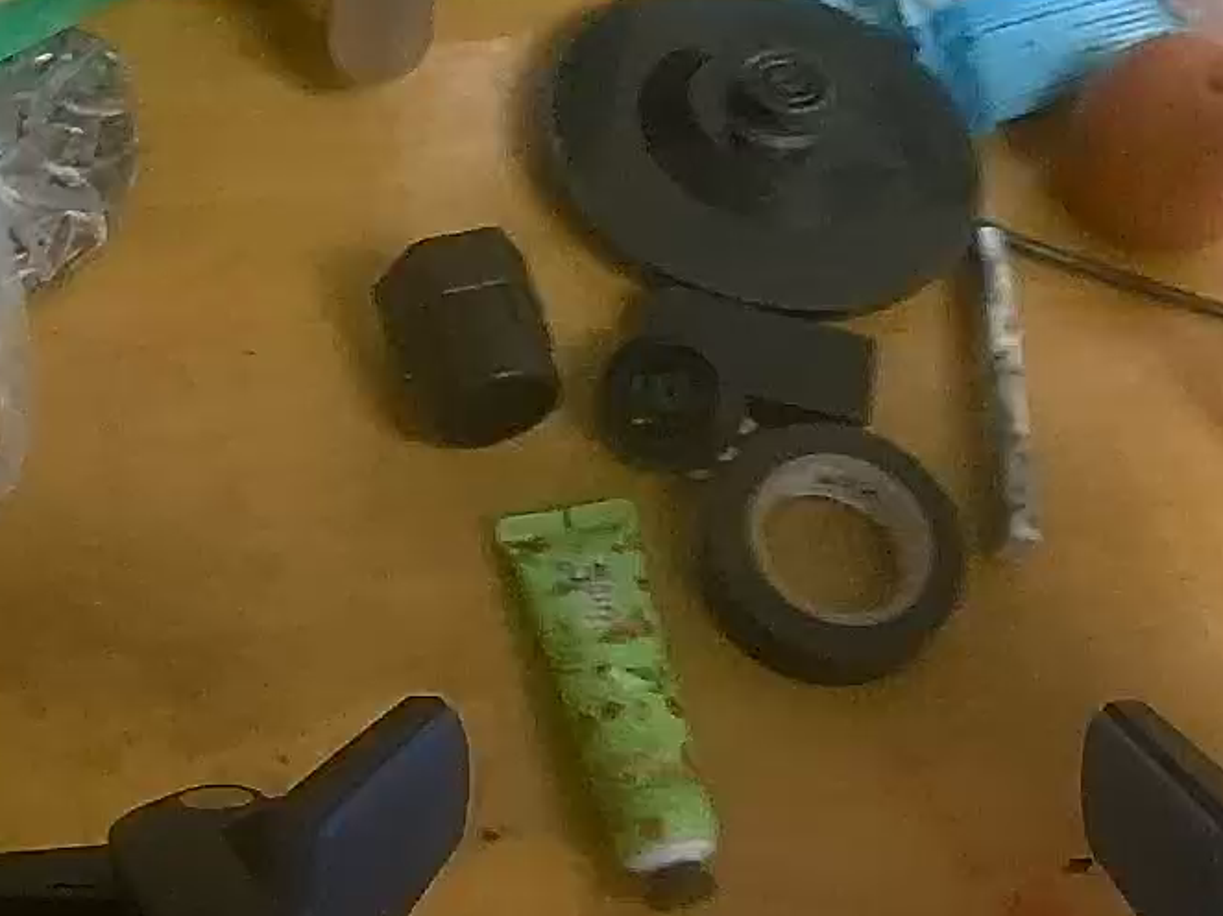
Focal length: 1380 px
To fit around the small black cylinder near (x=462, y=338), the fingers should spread 4.7 cm.
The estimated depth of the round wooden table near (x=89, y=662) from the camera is 31.3 cm.
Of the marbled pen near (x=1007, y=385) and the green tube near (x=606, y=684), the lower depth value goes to the green tube.
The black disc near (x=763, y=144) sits 43.5 cm from the camera.
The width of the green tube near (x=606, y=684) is 3.1 cm.
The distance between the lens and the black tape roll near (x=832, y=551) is 38.9 cm.
